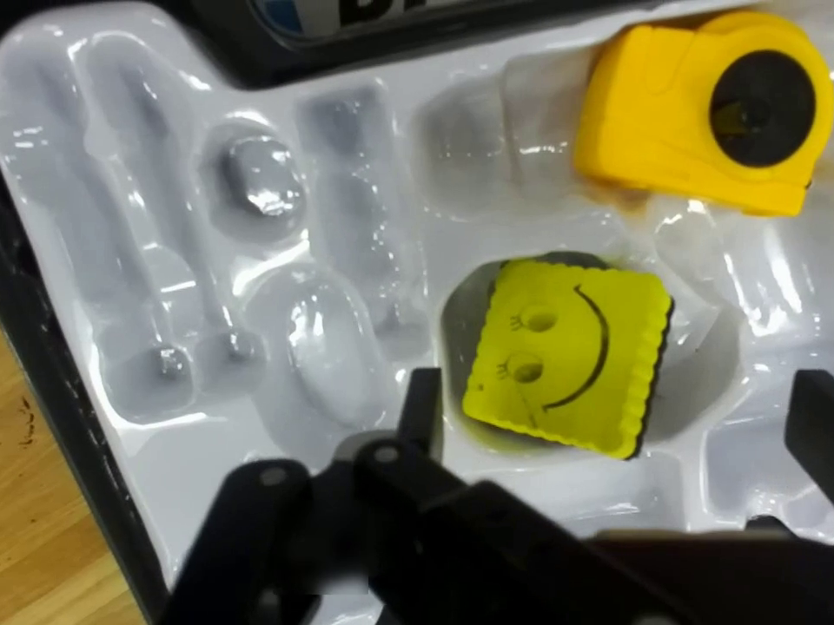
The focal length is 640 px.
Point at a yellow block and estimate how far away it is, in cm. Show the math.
Position in the image: (559, 389)
Endpoints: (484, 328), (655, 371)
Apparent span = sqrt((655 - 484)**2 + (371 - 328)**2) = 176 px
Physical span ~ 5.0 cm
Distance from the camera = focal length * physical span / apparent span = 640 * 5.0 / 176 = 18.2 cm
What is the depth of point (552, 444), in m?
0.204
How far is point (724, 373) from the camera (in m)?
0.198
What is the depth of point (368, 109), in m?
0.161
